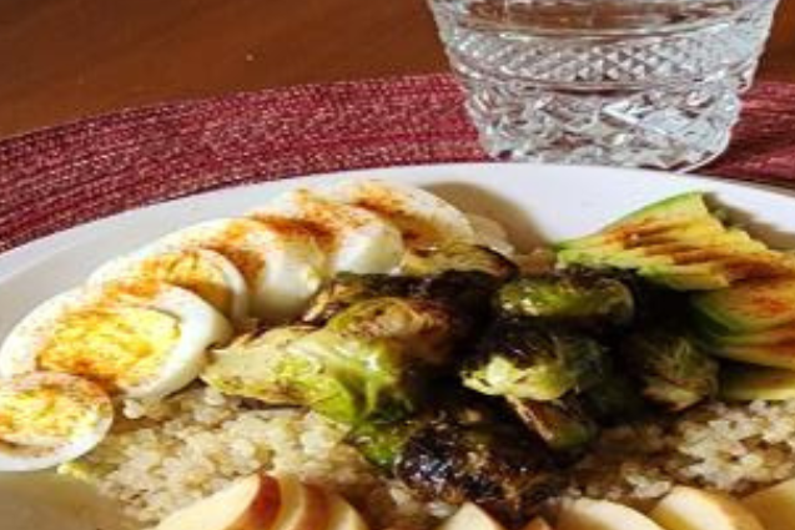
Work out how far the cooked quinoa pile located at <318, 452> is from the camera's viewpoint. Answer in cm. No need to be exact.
62 cm.
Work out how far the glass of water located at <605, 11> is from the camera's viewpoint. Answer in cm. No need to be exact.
74 cm.
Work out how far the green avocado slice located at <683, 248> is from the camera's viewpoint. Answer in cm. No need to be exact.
66 cm.
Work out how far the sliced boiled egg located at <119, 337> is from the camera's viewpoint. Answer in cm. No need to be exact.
64 cm.
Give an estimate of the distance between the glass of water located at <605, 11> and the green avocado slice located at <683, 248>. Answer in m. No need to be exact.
0.10 m.
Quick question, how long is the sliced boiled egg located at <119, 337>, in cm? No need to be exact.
5 cm.
